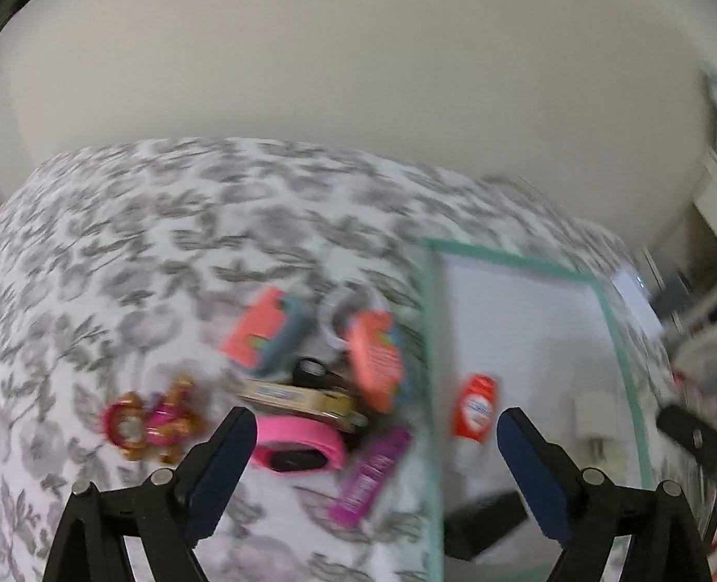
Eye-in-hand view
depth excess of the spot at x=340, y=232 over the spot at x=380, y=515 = 151 millimetres
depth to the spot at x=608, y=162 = 383 millimetres
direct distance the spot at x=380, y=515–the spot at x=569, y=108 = 554 millimetres
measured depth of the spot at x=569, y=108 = 343 millimetres
